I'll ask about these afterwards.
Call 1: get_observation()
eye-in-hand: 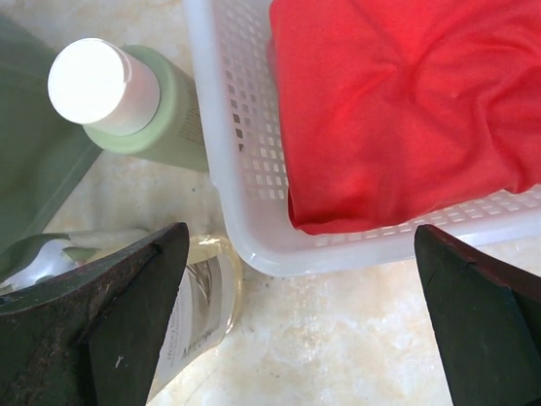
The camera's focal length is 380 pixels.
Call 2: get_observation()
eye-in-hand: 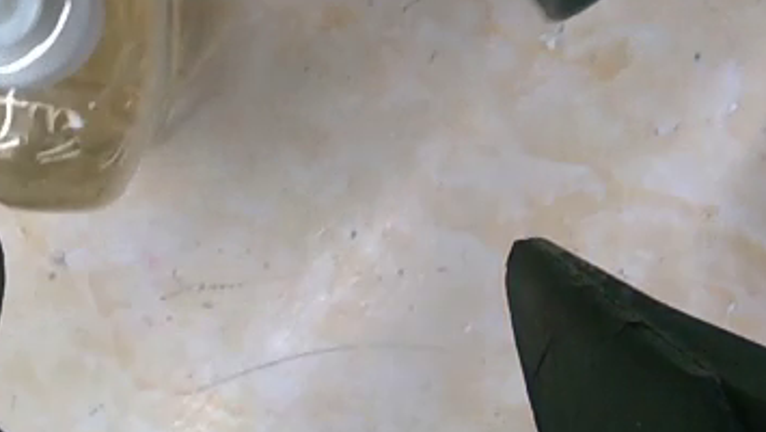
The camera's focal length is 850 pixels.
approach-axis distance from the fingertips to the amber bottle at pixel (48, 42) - 0.9 inches
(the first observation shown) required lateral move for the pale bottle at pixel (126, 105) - Left
